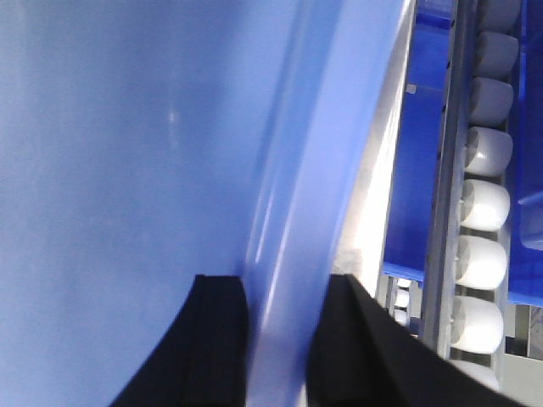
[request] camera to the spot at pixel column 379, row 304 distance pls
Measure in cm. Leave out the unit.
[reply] 9.6
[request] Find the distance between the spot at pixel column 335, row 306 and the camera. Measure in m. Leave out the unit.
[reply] 0.096
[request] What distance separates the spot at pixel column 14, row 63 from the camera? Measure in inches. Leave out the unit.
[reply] 7.3
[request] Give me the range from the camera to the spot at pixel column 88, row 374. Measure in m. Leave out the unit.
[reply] 0.175
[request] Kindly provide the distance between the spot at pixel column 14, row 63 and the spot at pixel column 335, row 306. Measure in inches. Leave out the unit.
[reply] 7.0
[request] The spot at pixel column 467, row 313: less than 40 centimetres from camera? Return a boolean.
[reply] true
